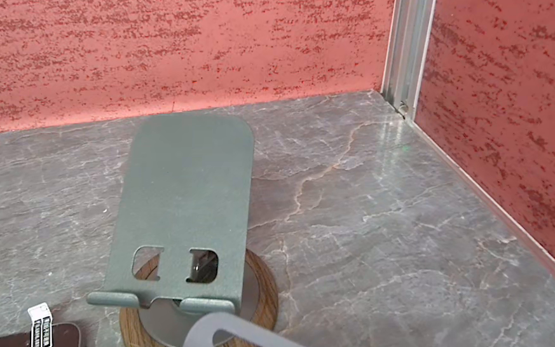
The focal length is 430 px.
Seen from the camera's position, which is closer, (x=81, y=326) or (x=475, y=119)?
(x=81, y=326)

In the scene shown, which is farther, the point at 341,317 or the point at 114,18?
the point at 114,18

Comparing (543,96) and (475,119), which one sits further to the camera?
(475,119)

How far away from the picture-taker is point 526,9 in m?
0.357

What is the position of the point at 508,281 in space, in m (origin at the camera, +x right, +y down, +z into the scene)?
(0.148, 0.064, 0.283)

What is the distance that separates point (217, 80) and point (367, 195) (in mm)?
227

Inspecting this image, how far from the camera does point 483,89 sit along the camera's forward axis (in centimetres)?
42.0

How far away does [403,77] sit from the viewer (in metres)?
0.519

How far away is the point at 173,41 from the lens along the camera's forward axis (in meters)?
0.449

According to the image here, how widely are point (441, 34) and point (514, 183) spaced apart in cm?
17.0

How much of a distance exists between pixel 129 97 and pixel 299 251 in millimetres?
279

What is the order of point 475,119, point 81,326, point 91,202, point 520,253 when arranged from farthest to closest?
point 475,119, point 91,202, point 520,253, point 81,326

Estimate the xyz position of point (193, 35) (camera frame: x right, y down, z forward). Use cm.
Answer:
(-9.0, -13.9, 45.0)

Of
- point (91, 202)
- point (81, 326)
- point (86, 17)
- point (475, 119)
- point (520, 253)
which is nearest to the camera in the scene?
point (81, 326)

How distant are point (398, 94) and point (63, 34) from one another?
1.248ft

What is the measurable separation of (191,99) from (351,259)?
10.96 inches

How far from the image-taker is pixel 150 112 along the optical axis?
1.556 feet

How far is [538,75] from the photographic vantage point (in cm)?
35.5

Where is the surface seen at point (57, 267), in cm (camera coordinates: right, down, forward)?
(-14.8, 5.9, 28.7)

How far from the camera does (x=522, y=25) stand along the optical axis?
363 millimetres

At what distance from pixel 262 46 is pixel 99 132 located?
0.194 m

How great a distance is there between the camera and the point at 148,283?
0.208 meters

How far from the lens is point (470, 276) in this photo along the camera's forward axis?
0.940 ft
